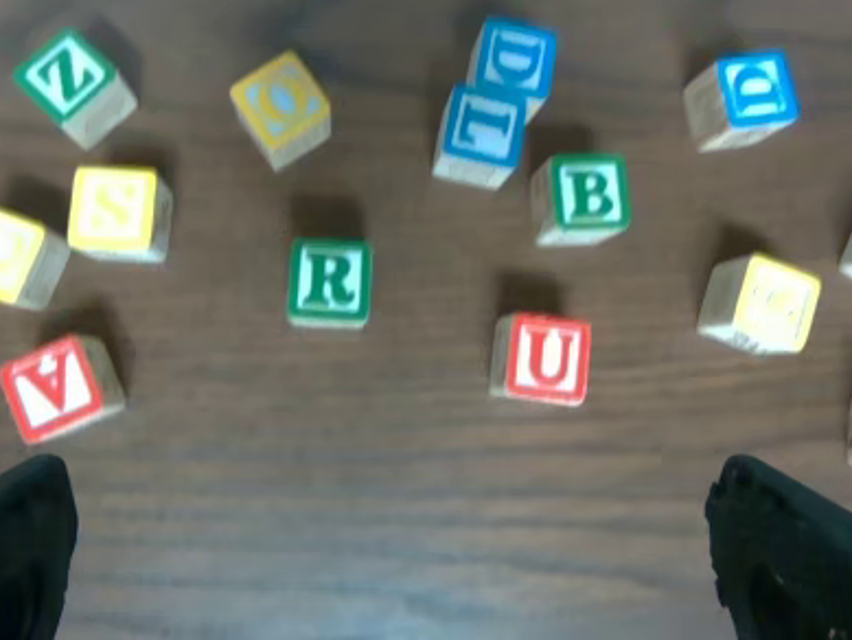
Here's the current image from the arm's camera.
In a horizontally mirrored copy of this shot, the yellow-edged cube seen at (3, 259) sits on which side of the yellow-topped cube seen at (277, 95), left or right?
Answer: right
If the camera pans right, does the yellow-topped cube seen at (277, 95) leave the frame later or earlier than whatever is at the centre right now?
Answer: earlier
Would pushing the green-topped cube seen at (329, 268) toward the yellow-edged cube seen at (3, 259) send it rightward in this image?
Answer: no
